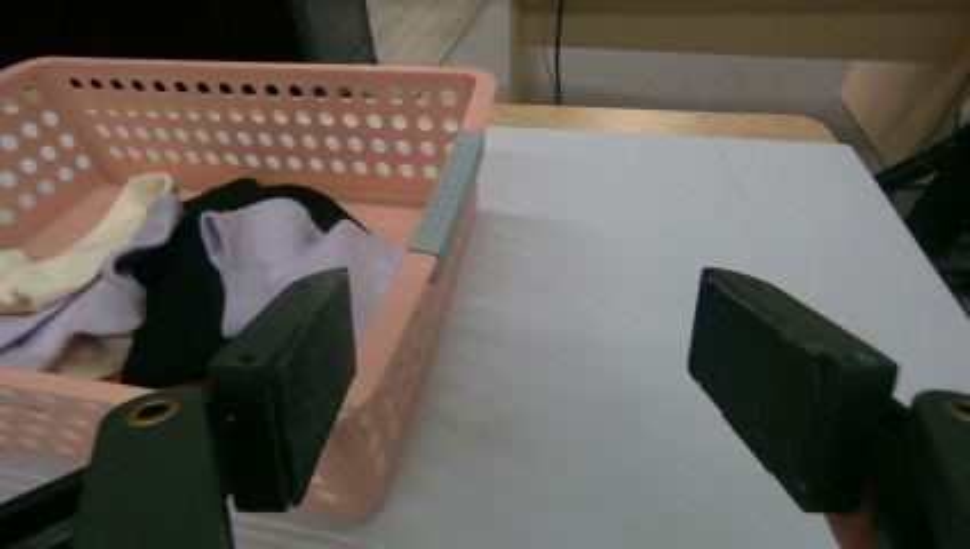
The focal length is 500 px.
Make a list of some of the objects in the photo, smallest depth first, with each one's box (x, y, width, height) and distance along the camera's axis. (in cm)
- black sock: [121, 178, 231, 211]; 20.3 cm
- lavender sock: [0, 194, 181, 177]; 21.4 cm
- cream sock: [50, 334, 83, 46]; 21.9 cm
- lavender sock: [199, 199, 206, 142]; 23.3 cm
- cream sock: [0, 172, 176, 141]; 23.7 cm
- pink plastic basket: [0, 59, 494, 458]; 29.6 cm

